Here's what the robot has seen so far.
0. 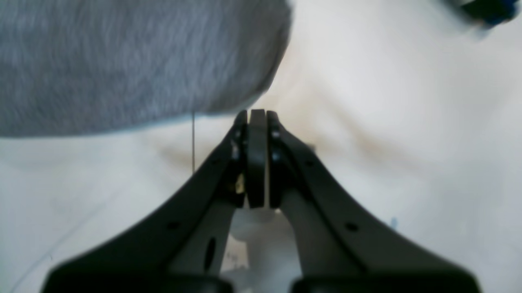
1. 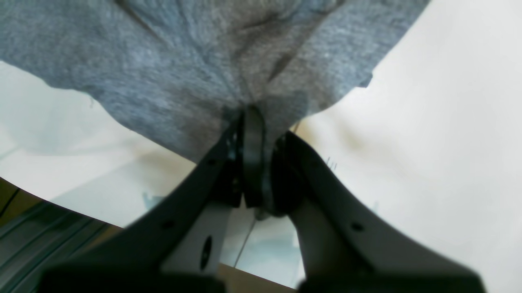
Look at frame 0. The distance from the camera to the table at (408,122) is 16 centimeters.
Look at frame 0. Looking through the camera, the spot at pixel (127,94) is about 15 centimeters away.
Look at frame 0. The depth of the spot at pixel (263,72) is 14 centimeters.
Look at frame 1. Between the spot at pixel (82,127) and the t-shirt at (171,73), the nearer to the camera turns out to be the t-shirt at (171,73).
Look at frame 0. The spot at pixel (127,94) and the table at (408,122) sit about 20 centimeters from each other.
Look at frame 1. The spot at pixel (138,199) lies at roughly 18 centimeters from the camera.
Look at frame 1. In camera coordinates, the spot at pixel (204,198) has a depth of 7 centimeters.
